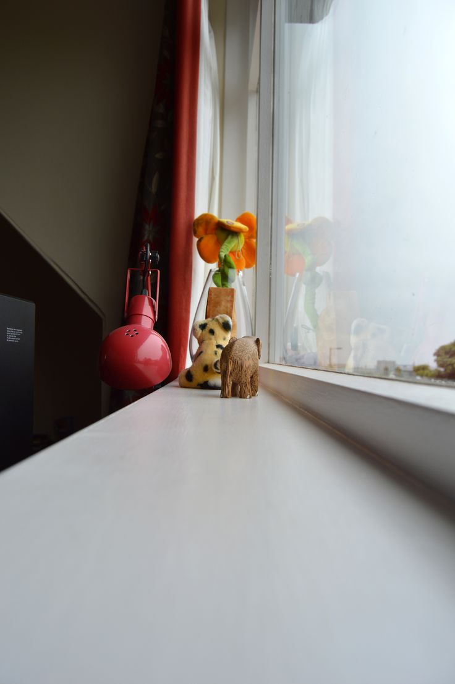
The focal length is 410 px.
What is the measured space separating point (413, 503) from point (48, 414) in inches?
88.7

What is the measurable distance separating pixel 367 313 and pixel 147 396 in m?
0.41

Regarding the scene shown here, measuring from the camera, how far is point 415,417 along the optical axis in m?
0.23

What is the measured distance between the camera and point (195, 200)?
1.51m

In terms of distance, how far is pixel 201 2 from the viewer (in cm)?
158

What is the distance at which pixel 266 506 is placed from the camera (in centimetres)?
21

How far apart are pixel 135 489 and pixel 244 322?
3.24 ft

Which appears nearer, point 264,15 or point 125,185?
point 264,15

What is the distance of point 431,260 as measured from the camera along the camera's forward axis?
12.2 inches

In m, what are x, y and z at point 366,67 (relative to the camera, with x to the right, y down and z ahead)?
(0.16, -0.32, 0.49)

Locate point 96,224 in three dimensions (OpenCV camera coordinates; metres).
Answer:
(-0.60, -0.54, 1.90)

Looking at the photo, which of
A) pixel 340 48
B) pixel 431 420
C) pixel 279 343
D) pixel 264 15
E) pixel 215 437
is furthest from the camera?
pixel 264 15

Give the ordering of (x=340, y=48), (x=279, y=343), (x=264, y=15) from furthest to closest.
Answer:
1. (x=264, y=15)
2. (x=279, y=343)
3. (x=340, y=48)

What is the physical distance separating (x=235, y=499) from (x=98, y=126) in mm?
2134

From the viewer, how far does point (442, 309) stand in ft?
0.95

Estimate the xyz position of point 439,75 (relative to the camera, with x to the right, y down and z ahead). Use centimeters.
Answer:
(16, -20, 30)

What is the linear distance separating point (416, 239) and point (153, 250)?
52.9 inches

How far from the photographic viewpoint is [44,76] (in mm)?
1951

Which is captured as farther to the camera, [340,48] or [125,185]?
[125,185]

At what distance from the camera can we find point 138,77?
1.96 metres

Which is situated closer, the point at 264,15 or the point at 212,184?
the point at 264,15

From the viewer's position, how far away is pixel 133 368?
973 millimetres

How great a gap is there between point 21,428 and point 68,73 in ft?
6.01
